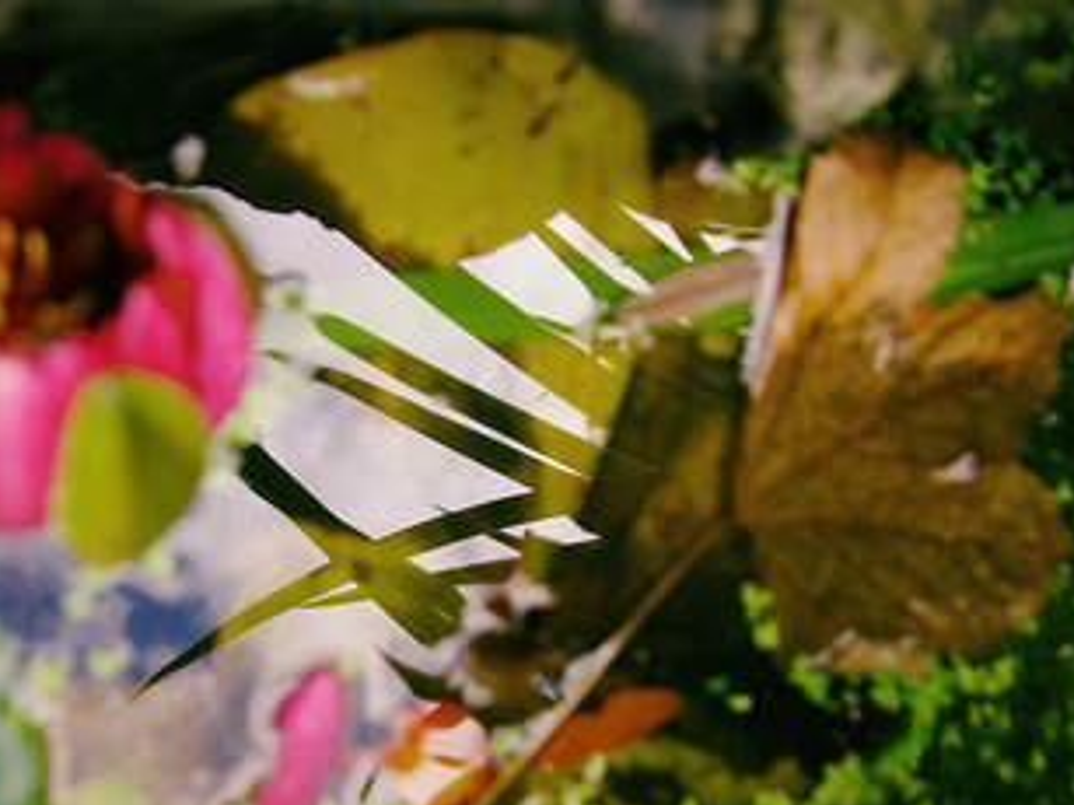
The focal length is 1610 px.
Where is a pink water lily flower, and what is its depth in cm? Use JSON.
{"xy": [26, 316], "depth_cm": 23.9}
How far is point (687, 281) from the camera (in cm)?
26.8
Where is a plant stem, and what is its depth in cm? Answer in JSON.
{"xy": [599, 666], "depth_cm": 26.9}
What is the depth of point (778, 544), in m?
0.273
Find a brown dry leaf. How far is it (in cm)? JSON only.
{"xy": [897, 428], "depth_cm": 27.1}
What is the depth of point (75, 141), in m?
0.244
